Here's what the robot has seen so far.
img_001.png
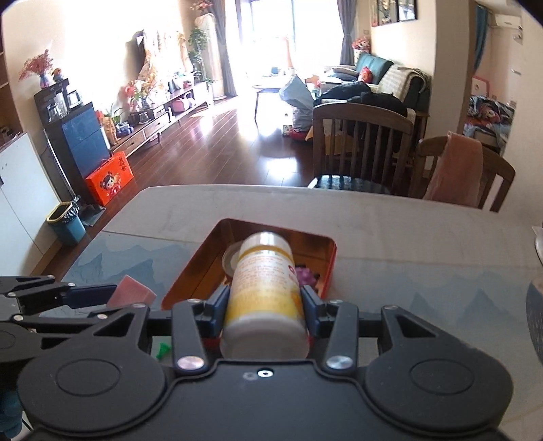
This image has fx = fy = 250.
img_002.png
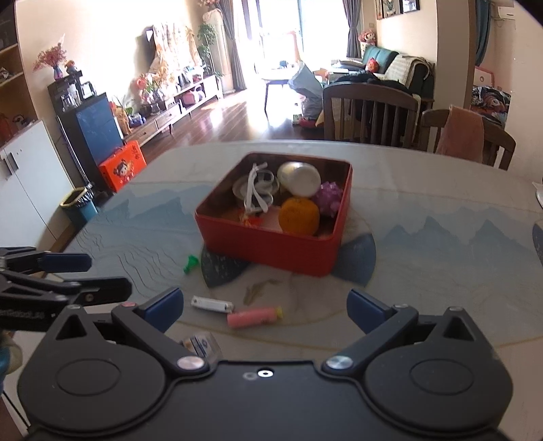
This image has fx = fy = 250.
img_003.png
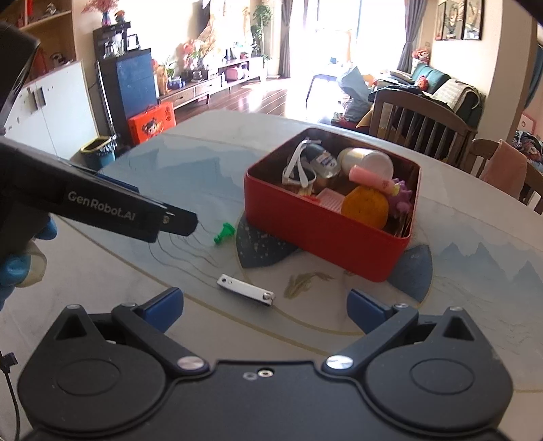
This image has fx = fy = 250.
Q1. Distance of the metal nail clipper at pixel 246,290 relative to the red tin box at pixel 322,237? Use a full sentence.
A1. A string stretched from the red tin box at pixel 322,237 to the metal nail clipper at pixel 246,290 would measure 9 cm.

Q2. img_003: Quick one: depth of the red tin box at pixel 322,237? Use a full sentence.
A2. The red tin box at pixel 322,237 appears at a camera distance of 24 cm.

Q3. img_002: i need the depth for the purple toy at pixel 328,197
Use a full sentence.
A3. As far as I can tell, the purple toy at pixel 328,197 is 33 cm from the camera.

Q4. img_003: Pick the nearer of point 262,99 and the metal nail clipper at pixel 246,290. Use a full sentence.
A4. Between point 262,99 and the metal nail clipper at pixel 246,290, the one that comes first in depth is the metal nail clipper at pixel 246,290.

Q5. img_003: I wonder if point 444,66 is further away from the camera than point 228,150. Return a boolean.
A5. true

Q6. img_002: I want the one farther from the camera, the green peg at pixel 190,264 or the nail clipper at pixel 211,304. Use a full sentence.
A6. Given the green peg at pixel 190,264 and the nail clipper at pixel 211,304, the farther one from the lens is the green peg.

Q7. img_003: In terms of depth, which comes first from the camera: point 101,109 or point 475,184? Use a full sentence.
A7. In the depth comparison of point 101,109 and point 475,184, the closer one is point 475,184.

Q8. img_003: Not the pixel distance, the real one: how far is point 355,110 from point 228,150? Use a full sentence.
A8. Taking depth into account, point 355,110 and point 228,150 are 214 cm apart.

